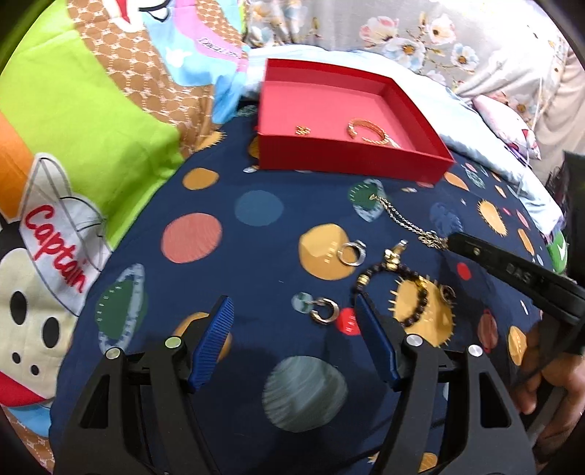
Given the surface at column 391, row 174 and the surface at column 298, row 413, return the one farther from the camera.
It's the surface at column 391, row 174.
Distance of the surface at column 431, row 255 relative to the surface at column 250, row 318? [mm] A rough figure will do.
About 168mm.
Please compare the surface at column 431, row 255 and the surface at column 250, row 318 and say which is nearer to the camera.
The surface at column 250, row 318 is closest.
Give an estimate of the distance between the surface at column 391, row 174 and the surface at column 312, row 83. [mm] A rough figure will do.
approx 247mm
